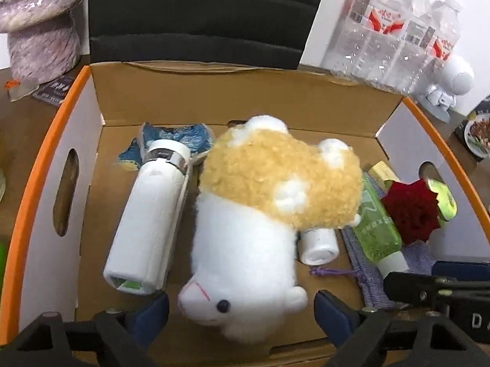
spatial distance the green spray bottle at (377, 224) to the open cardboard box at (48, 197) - 0.223 m
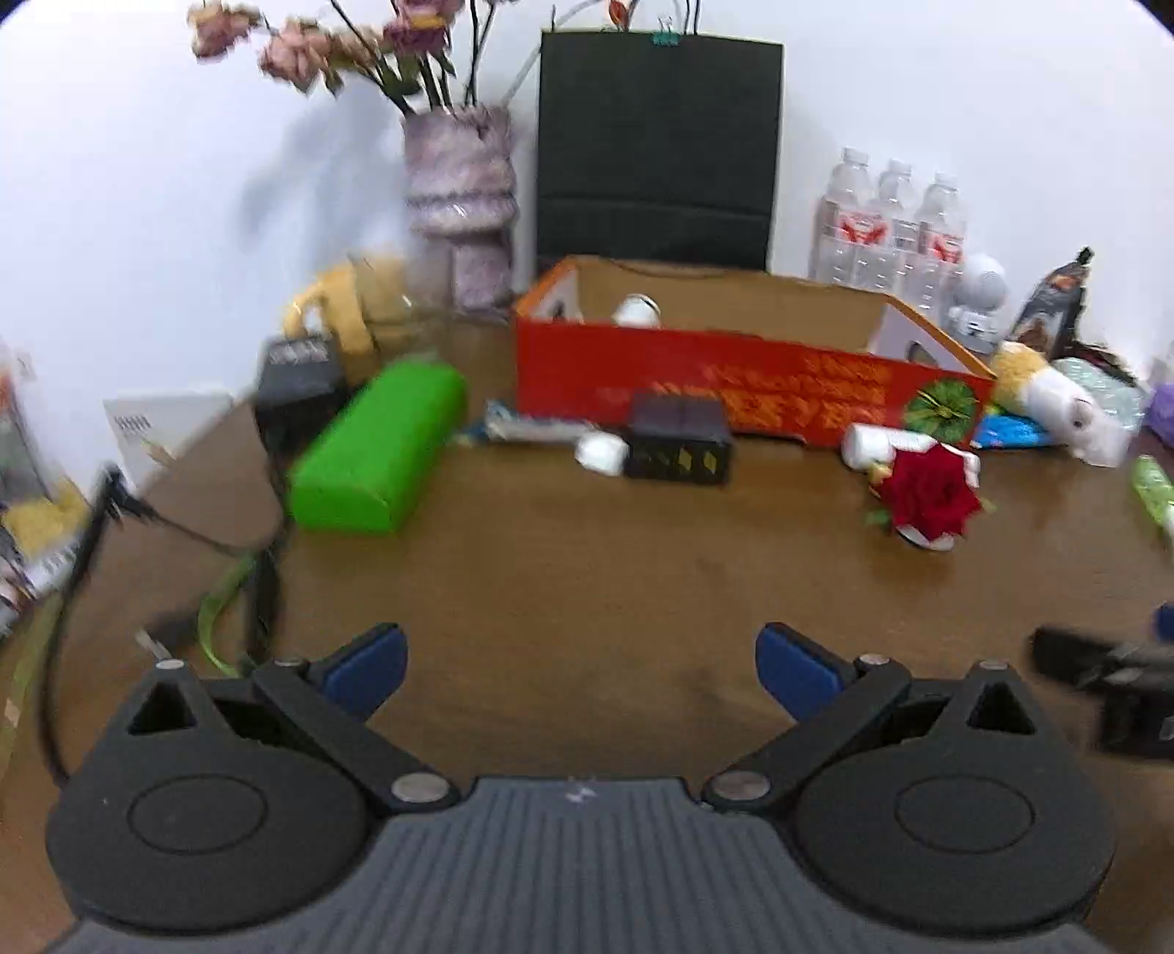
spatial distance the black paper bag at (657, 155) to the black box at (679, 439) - 0.367 m
